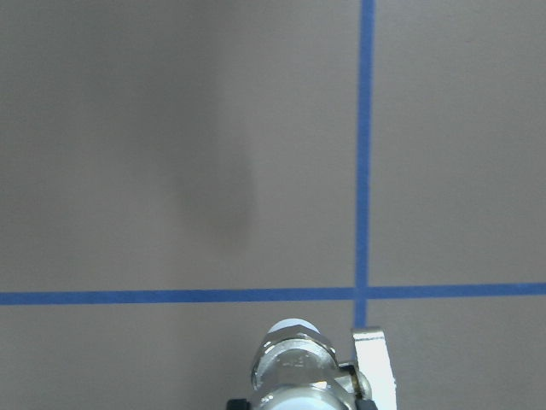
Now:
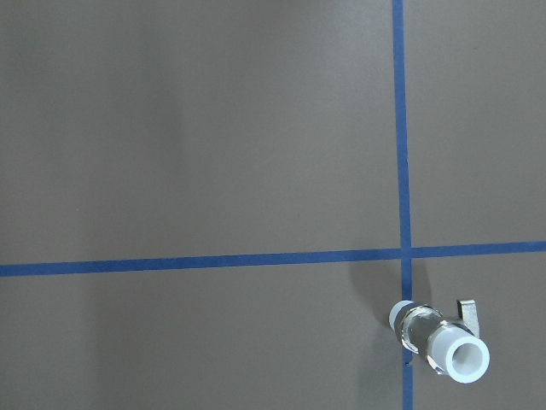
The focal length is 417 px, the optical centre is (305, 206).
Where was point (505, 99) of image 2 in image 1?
[463, 72]
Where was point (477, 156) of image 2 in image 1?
[422, 148]
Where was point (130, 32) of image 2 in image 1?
out of view
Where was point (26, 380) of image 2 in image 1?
out of view
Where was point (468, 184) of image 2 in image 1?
[410, 184]
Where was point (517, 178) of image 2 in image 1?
[475, 176]
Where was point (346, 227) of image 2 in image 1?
[253, 236]
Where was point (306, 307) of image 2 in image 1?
[206, 330]
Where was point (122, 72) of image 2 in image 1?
out of view
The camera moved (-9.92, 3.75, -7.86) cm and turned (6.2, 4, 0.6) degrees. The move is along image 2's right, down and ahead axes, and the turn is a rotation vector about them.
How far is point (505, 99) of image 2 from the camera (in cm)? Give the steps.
Same point in image 1: (463, 72)
Lens distortion: small
Corrected for the turn = (463, 72) rotated by (-6.2, -4, -0.6) degrees = (426, 121)
Shift in x = 426 − 505 = -79 px
Pixels from centre = 426 − 305 = 121 px
Depth = (focal length × move right − pixels from centre × move ahead) ÷ shift = (417 × (-9.92) − 121 × (-7.86)) ÷ (-79) = (-4136.64 − (-951.06)) ÷ (-79) = -3185.58 ÷ (-79) = 40.3 cm
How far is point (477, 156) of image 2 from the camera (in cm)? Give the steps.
Same point in image 1: (422, 148)
Lens distortion: small
Corrected for the turn = (422, 148) rotated by (-6.2, -4, -0.6) degrees = (390, 193)
Shift in x = 390 − 477 = -87 px
Pixels from centre = 390 − 305 = 85 px
Depth = (focal length × move right − pixels from centre × move ahead) ÷ shift = (417 × (-9.92) − 85 × (-7.86)) ÷ (-87) = (-4136.64 − (-668.1)) ÷ (-87) = -3468.54 ÷ (-87) = 39.9 cm
